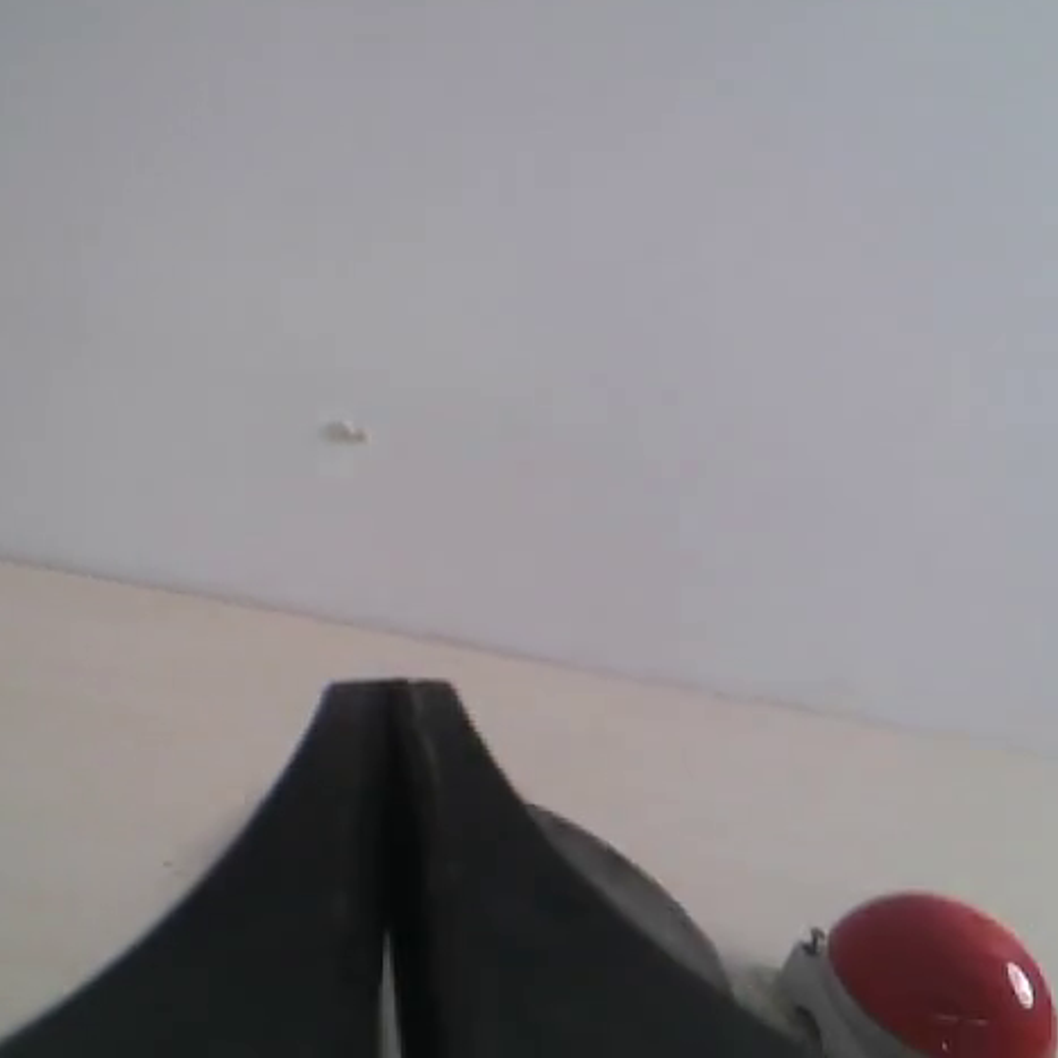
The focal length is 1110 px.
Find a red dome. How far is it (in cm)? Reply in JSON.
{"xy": [950, 984], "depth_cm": 44.5}
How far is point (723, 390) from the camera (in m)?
0.659
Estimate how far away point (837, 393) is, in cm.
67.3
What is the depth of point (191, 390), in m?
0.608
